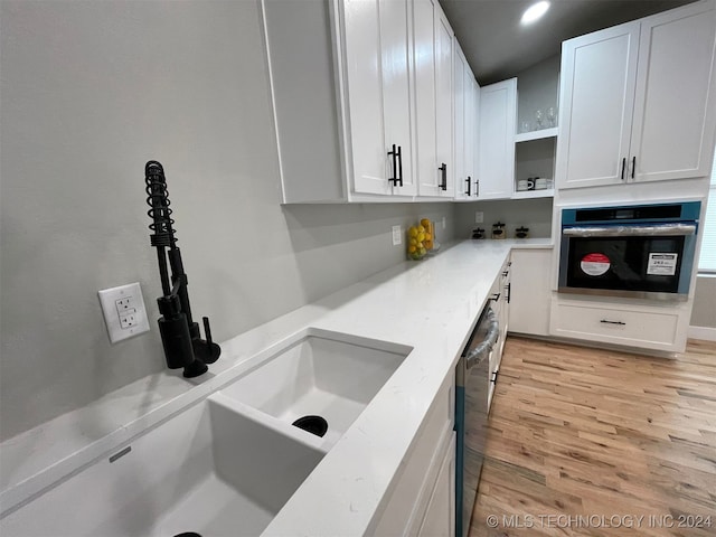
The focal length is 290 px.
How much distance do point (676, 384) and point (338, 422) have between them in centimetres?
251

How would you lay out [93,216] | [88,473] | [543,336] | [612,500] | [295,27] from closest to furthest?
[88,473], [93,216], [295,27], [612,500], [543,336]

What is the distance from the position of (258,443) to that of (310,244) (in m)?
0.76

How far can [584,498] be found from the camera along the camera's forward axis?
1.25 m

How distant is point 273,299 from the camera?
3.40 ft

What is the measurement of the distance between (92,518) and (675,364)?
131 inches

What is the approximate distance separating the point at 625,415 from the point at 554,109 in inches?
102

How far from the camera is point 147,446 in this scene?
0.57 meters

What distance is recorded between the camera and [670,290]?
6.69 ft

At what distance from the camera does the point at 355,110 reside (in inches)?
36.5

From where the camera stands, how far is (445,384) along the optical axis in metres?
0.67

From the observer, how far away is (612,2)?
2043mm

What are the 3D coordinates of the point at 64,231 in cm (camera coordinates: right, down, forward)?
(-57, -7, 56)

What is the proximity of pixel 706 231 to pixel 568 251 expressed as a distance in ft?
4.50

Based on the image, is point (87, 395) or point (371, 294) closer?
point (87, 395)

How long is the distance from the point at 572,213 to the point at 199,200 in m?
2.57

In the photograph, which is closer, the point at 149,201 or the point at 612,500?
the point at 149,201

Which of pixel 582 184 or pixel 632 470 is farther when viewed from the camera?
pixel 582 184

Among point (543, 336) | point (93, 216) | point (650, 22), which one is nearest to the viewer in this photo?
point (93, 216)

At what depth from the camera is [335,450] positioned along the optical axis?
0.46 m

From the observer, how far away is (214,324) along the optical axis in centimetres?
85

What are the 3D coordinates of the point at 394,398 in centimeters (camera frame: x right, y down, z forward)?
(7, 26, 58)

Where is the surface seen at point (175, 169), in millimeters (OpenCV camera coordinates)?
(-471, -255, 741)
